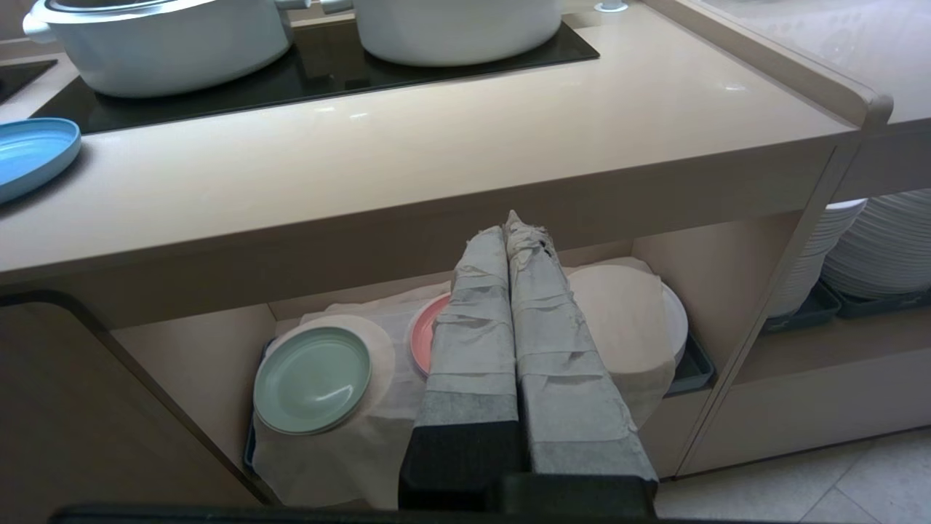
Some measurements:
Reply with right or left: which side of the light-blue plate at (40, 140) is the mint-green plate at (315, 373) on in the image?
Right.
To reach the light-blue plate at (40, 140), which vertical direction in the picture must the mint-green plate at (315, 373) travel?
Up.
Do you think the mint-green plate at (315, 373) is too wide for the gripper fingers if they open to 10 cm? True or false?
True.
